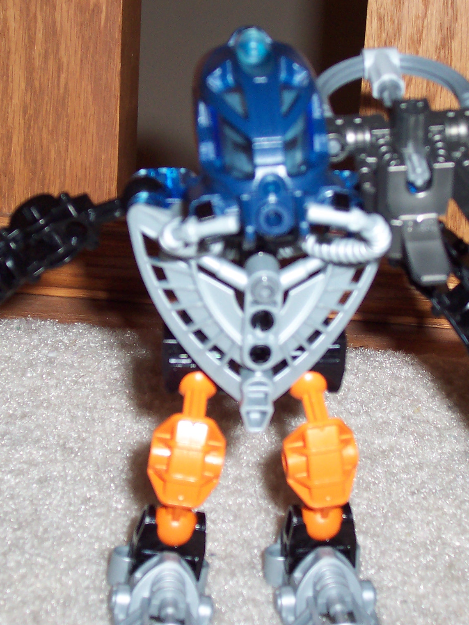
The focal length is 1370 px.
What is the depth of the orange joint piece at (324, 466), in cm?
36.0
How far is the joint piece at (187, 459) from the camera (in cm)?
35.7
